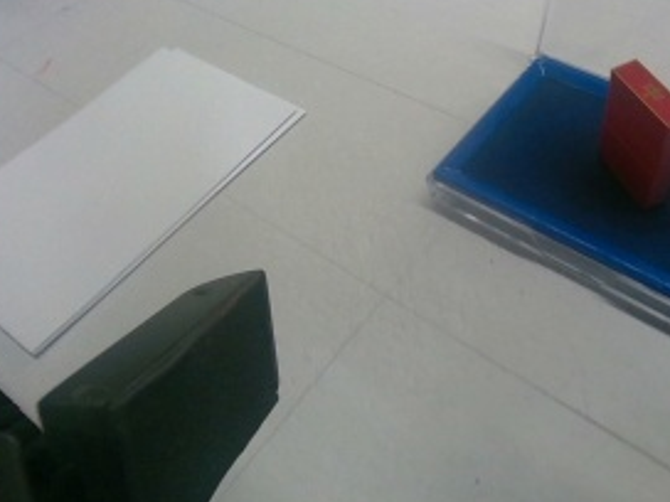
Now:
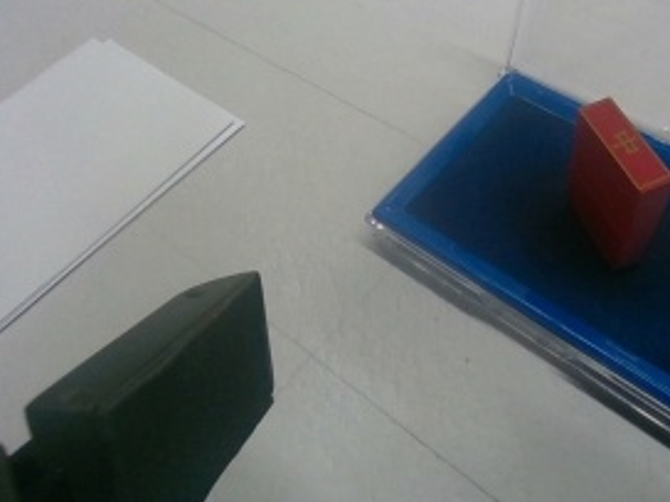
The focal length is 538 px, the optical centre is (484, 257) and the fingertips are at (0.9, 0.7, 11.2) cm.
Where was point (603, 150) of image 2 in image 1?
[633, 98]
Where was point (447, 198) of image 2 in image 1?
[495, 159]
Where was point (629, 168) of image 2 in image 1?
[657, 110]
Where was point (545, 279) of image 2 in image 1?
[586, 218]
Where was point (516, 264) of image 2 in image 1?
[559, 208]
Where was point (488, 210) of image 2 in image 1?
[532, 167]
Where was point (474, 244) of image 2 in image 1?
[522, 194]
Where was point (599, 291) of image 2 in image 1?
[633, 225]
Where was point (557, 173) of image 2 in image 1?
[588, 135]
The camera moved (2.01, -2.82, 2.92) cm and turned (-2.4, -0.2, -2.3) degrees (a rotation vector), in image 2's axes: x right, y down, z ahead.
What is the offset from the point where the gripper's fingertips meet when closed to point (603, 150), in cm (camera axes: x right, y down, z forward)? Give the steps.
Same point in image 1: (633, 98)
Lens distortion: small
With the camera's turn undone = (633, 98) rotated by (2.4, 0.2, 2.3) degrees = (644, 79)
Parallax in y = 79 - 150 = -71 px
Pixels from centre = 79 - 257 = -178 px
Depth = (focal length · move down - pixels from centre · move ahead) / parallax = (538 · (-2.82) - (-178) · 2.92) / (-71) = (-1517.16 - (-519.76)) / (-71) = -997.4 / (-71) = 14.0 cm
Right of the camera = (x - centre x) · depth / focal length = (603 - 484) · 14.0 / 538 = 3.1 cm
Down from the camera = (y - centre y) · depth / focal length = (150 - 257) · 14.0 / 538 = -2.8 cm
Offset = (right, down, depth) - fingertips = (3.1, -2.8, 14.0) - (0.9, 0.7, 11.2) = (2.2, -3.5, 2.8) cm
Is that point where the fingertips would close? no
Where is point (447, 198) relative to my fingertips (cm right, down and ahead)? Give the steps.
Same point in image 1: (495, 159)
Lens distortion: small
With the camera's turn undone = (495, 159) rotated by (2.4, 0.2, 2.3) degrees = (501, 136)
Parallax in y = 136 - 198 = -62 px
Pixels from centre = 136 - 257 = -121 px
Depth = (focal length · move down - pixels from centre · move ahead) / parallax = (538 · (-2.82) - (-121) · 2.92) / (-62) = (-1517.16 - (-353.32)) / (-62) = -1163.84 / (-62) = 18.8 cm
Right of the camera = (x - centre x) · depth / focal length = (447 - 484) · 18.8 / 538 = -1.3 cm
Down from the camera = (y - centre y) · depth / focal length = (198 - 257) · 18.8 / 538 = -2.1 cm
Offset = (right, down, depth) - fingertips = (-1.3, -2.1, 18.8) - (0.9, 0.7, 11.2) = (-2.2, -2.8, 7.6) cm
Is that point where the fingertips would close? no
